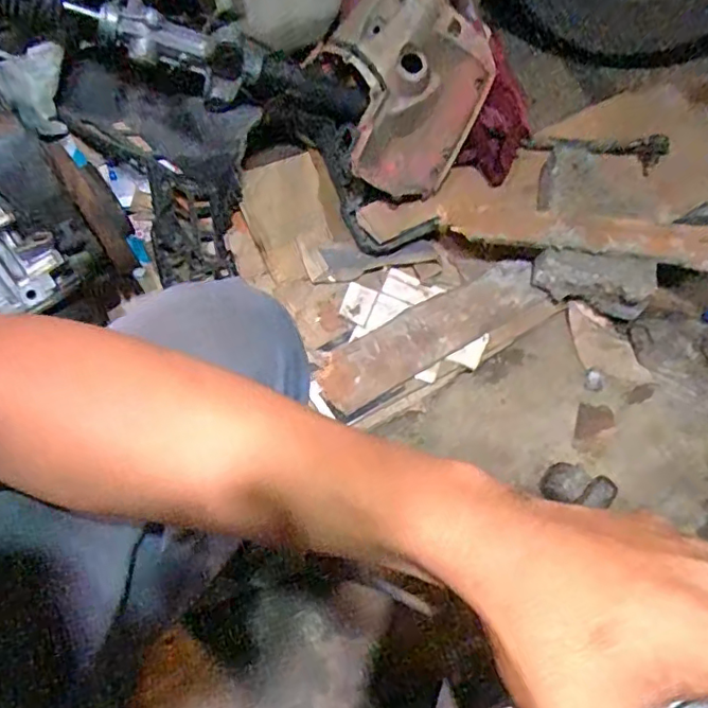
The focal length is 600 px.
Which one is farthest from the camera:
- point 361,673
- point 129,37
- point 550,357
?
point 550,357

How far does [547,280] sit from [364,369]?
0.310m

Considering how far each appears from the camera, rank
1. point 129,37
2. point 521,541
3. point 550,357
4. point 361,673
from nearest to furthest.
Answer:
1. point 521,541
2. point 361,673
3. point 129,37
4. point 550,357

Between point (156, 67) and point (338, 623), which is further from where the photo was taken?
point (156, 67)

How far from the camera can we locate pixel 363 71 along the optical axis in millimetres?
922

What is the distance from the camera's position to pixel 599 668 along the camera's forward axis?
21.2cm

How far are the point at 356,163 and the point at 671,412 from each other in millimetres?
599

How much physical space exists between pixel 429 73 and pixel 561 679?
90.2 centimetres

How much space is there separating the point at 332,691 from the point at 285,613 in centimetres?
10.2

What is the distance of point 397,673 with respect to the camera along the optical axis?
0.718 metres

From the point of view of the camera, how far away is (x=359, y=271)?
0.935 m

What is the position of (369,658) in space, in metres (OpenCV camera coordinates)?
(0.017, 0.364, 0.727)

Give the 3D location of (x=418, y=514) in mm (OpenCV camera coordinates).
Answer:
(25, 63, 241)

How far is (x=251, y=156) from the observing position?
925 millimetres

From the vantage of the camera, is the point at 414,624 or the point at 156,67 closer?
the point at 414,624

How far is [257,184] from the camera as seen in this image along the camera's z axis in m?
0.901

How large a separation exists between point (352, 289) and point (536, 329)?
292 mm

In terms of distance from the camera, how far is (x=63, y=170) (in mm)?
638

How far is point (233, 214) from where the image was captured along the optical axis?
88.6 cm

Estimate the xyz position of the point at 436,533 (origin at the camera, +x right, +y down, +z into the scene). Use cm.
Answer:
(3.2, 7.0, 24.0)

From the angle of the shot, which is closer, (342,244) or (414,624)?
(414,624)

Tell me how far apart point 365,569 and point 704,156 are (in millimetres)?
955

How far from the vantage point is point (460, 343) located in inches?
35.01
